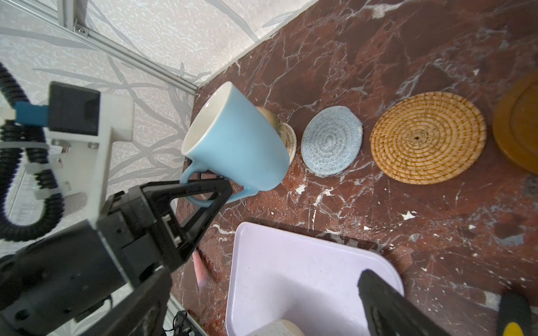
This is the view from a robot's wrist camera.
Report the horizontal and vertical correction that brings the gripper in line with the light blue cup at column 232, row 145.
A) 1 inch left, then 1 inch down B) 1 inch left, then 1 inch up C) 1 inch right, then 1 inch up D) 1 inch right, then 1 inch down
B
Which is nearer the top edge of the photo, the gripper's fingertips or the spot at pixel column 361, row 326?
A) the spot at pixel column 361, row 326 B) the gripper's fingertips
B
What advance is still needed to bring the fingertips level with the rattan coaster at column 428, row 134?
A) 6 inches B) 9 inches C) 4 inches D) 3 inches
A
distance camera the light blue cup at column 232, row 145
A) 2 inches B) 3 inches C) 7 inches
C
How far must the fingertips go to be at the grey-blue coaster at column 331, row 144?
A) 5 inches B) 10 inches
B
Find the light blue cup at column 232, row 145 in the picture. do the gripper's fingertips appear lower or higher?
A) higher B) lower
B
